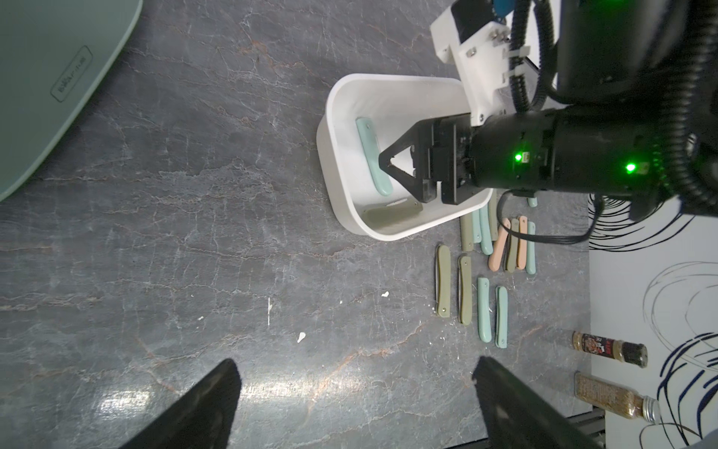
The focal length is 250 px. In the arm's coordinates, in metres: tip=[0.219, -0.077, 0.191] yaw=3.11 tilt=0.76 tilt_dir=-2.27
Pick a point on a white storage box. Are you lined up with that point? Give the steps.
White storage box: pixel (390, 98)
Going straight down, the gripper lands at: (262, 298)
Error right in the image ≈ 0.136 m
Error up in the image ≈ 0.221 m
Image right, in the arm's axes = (cos(yaw), sin(yaw)) = (cos(3.11), sin(3.11)) = (-1.000, 0.032)
Image up, in the arm's axes = (-sin(yaw), cos(yaw)) = (-0.032, -1.000)
Move = error right × image right + error up × image up = 0.136 × (-1.000, 0.032) + 0.221 × (-0.032, -1.000) = (-0.143, -0.217) m
Goal = tip + move = (0.219, -0.077) + (-0.143, -0.217) = (0.076, -0.294) m
Distance to move = √((-0.143)² + (-0.217)²) = 0.260 m
Lined up (within 0.02 m)? 0.260 ≥ 0.02, so no
